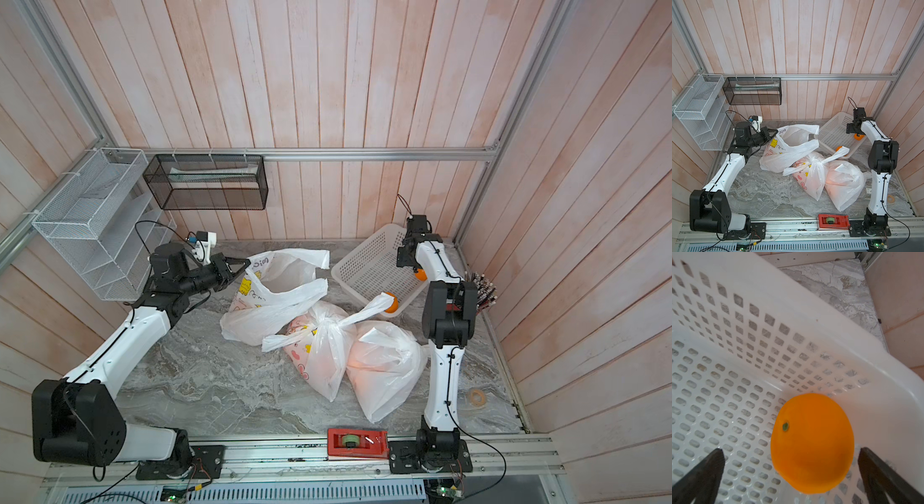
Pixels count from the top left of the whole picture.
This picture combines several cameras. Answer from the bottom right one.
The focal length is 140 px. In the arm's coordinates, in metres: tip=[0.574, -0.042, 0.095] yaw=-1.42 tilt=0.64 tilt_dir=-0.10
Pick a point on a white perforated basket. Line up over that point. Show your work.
White perforated basket: at (904, 382)
Where the gripper would land: (782, 431)
Error right in the image: about 0.068 m
Error up in the image: about 0.045 m
Image right, in the arm's axes = (cos(yaw), sin(yaw)) = (cos(-1.42), sin(-1.42)) = (0.150, -0.989)
Image up, in the arm's axes = (-sin(yaw), cos(yaw)) = (0.989, 0.150)
Move = error right * image right + error up * image up = 0.068 * (0.150, -0.989) + 0.045 * (0.989, 0.150) = (0.055, -0.061) m
New position = tip + move = (0.574, -0.042) + (0.055, -0.061) = (0.629, -0.103) m
Length of the move = sqrt(0.055^2 + (-0.061)^2) = 0.082 m
Lined up to begin with (within 0.02 m)? 0.082 >= 0.02, so no
